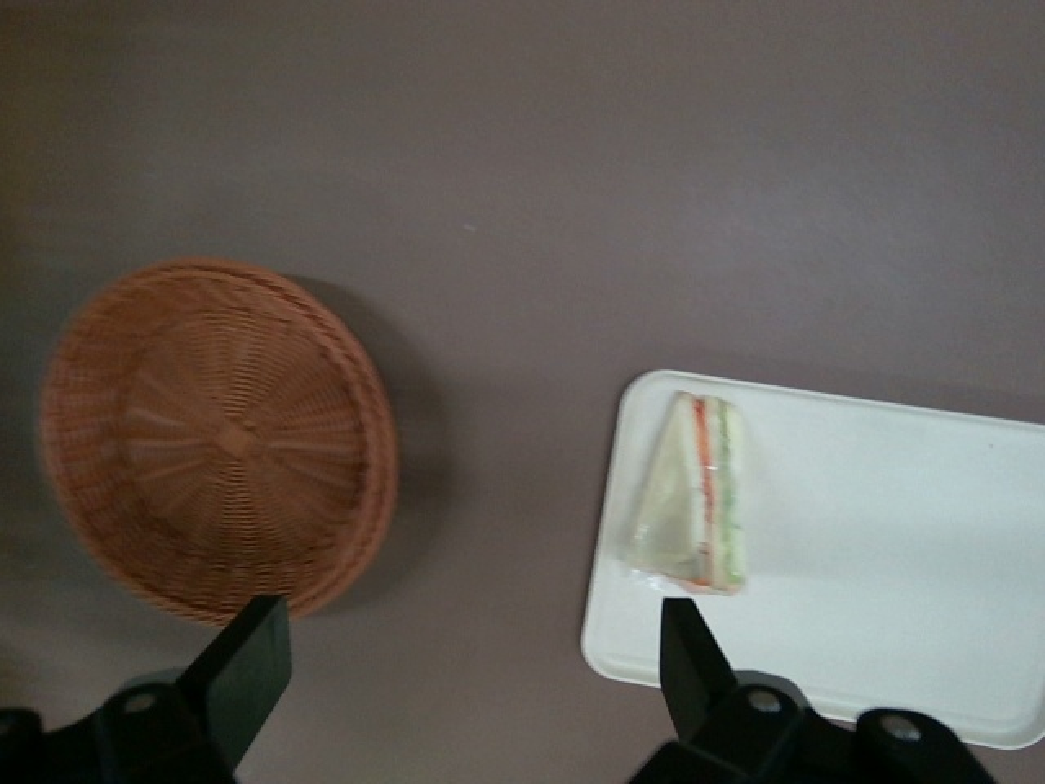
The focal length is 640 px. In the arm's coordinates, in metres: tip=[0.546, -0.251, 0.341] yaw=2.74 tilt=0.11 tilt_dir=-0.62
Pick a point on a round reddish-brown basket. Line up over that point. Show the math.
Round reddish-brown basket: at (219, 433)
Where the gripper would land: (557, 403)
Gap right in the picture ≈ -0.282 m
Gap up in the picture ≈ -0.023 m
Picture right, in the arm's axes = (cos(yaw), sin(yaw)) = (cos(2.74), sin(2.74)) = (-0.920, 0.391)
Picture up, in the arm's axes = (-sin(yaw), cos(yaw)) = (-0.391, -0.920)
Move = gap right · picture right + gap up · picture up = -0.282 · (-0.920, 0.391) + (-0.023) · (-0.391, -0.920) = (0.268, -0.089) m
Goal = tip + move = (0.546, -0.251) + (0.268, -0.089) = (0.814, -0.340) m
Length of the move = √(0.268² + (-0.089)²) = 0.282 m
Lined up already (within 0.02 m)? 0.282 ≥ 0.02, so no
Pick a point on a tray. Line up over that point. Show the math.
Tray: at (893, 518)
Where the gripper would land: (557, 403)
Gap right in the picture ≈ 0.263 m
Gap up in the picture ≈ -0.092 m
Picture right, in the arm's axes = (cos(yaw), sin(yaw)) = (cos(2.74), sin(2.74)) = (-0.920, 0.391)
Picture up, in the arm's axes = (-sin(yaw), cos(yaw)) = (-0.391, -0.920)
Move = gap right · picture right + gap up · picture up = 0.263 · (-0.920, 0.391) + (-0.092) · (-0.391, -0.920) = (-0.206, 0.187) m
Goal = tip + move = (0.546, -0.251) + (-0.206, 0.187) = (0.340, -0.064) m
Length of the move = √((-0.206)² + 0.187²) = 0.278 m
Lined up already (within 0.02 m)? 0.278 ≥ 0.02, so no
